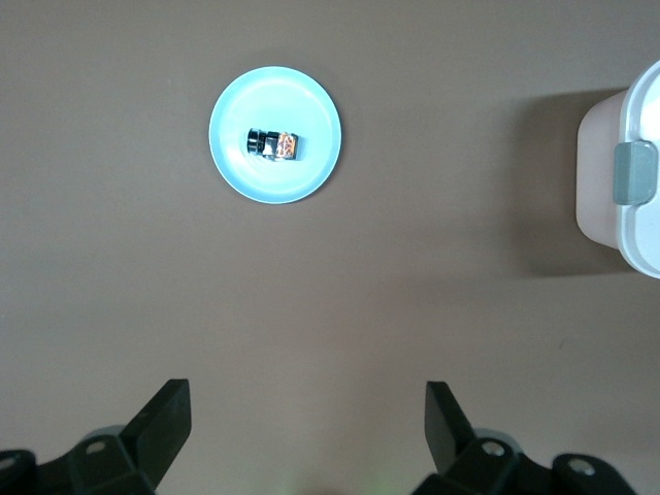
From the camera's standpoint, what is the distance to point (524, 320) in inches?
23.74

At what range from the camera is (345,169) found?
576mm

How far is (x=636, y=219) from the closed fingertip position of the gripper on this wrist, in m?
0.430

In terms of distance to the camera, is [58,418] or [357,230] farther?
[58,418]

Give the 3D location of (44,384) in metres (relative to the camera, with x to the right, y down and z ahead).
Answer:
(-0.478, 0.219, 0.657)

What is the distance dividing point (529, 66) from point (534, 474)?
22.82 inches

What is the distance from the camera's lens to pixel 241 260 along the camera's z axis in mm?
606

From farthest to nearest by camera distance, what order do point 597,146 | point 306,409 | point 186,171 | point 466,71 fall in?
point 306,409 > point 186,171 > point 466,71 > point 597,146

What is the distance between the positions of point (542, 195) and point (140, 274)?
2.008 ft

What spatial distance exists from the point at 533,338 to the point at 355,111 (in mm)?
432

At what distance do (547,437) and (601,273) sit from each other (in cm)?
27.6

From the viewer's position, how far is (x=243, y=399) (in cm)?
64.6

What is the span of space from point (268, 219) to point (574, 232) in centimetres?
44.8

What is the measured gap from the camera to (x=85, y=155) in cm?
58.8

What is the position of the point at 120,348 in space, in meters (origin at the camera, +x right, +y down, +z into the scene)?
(-0.343, 0.155, 0.640)

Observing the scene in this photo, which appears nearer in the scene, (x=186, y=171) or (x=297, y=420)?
(x=186, y=171)

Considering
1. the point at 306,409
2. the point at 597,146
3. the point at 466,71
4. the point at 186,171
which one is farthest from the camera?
the point at 306,409

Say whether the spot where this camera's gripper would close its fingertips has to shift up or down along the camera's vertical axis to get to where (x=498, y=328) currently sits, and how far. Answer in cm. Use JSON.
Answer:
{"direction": "down", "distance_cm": 5.4}

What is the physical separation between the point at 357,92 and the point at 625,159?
1.088 feet

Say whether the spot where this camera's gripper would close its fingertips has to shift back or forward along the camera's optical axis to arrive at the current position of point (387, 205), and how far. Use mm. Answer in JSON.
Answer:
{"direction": "forward", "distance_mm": 418}

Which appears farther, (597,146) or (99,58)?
(99,58)

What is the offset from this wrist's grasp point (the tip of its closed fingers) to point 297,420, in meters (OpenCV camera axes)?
(-0.048, 0.212, 0.484)

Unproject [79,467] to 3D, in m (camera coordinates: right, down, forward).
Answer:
(-0.062, 0.053, 0.097)

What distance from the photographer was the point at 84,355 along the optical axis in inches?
25.37

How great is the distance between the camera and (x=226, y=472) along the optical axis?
671 mm

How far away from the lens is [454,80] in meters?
0.548

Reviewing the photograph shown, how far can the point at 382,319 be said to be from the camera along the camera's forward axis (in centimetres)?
61.2
